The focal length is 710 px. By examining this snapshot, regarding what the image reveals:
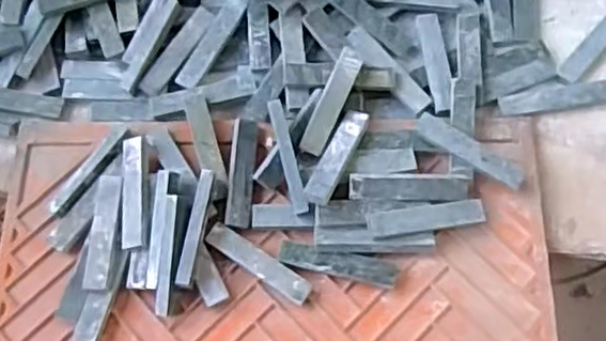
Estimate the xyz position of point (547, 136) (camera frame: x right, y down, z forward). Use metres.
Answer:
(0.139, -0.020, 0.406)

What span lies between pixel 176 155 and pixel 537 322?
8.35 inches

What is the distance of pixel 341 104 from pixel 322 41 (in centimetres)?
4.6

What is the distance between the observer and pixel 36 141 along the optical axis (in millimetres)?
410

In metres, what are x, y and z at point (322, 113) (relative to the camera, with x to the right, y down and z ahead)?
(0.010, -0.032, 0.391)

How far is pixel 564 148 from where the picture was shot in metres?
0.401

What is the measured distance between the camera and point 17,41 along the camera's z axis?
16.39 inches

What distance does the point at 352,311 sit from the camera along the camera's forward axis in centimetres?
37.4

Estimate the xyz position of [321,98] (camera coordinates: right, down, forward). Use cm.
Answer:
(1.0, -4.0, 39.3)

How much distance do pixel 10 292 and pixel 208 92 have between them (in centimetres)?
15.6

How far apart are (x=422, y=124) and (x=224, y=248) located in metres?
0.128

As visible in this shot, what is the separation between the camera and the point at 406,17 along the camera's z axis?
1.393 feet

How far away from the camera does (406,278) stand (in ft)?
1.240

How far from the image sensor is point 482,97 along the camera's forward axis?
1.344 feet

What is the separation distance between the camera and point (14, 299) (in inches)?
14.92

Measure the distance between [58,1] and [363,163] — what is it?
7.94 inches

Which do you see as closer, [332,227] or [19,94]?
[332,227]

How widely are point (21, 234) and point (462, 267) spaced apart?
24.3cm

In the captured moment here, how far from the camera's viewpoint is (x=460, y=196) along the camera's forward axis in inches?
15.00

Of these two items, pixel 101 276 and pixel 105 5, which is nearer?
pixel 101 276
